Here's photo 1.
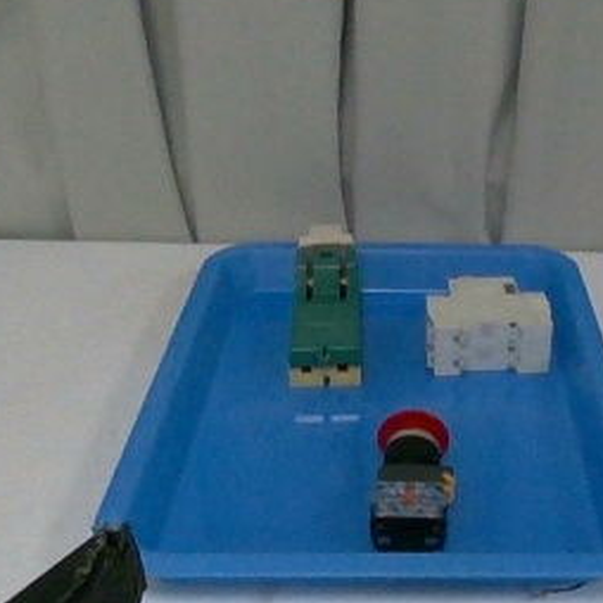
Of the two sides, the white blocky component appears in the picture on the right.
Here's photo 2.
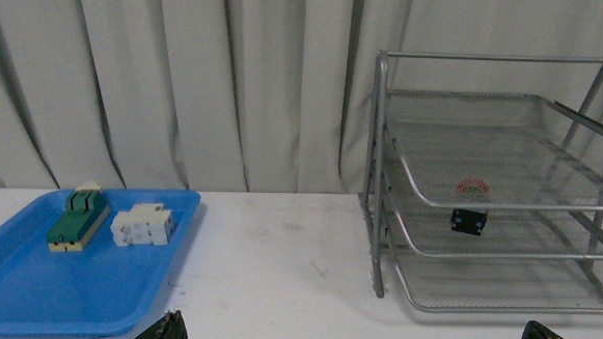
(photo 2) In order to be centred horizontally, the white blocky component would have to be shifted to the right.
